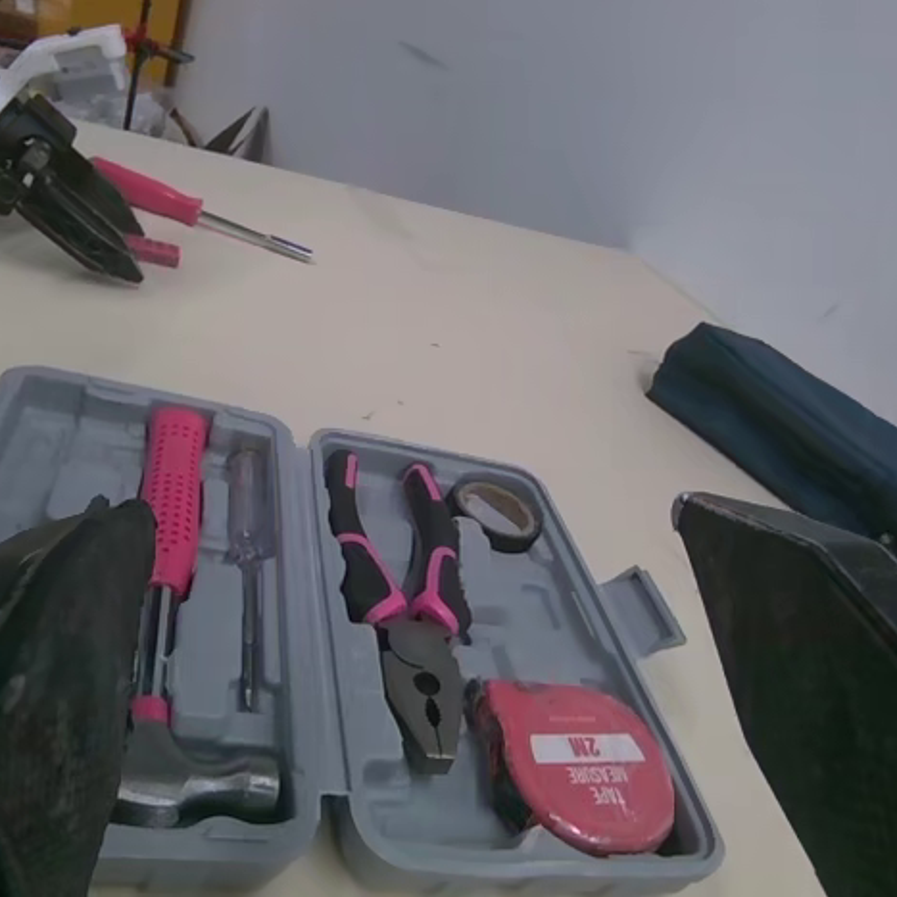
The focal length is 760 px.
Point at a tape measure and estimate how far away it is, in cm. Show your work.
Position in the image: (579, 765)
Opposite edges: (490, 763), (669, 775)
Size in the image = √((669 - 490)² + (775 - 763)²) = 179 px
Actual size ≈ 5.8 cm
Depth = focal length · actual size / size in the image = 760 · 5.8 / 179 = 24.6 cm
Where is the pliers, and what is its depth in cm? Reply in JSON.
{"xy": [425, 686], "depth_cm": 24.9}
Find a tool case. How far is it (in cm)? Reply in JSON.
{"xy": [56, 436], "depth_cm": 29.7}
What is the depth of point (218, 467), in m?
0.311
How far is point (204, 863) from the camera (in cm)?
17.7
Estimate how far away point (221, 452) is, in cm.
32.0
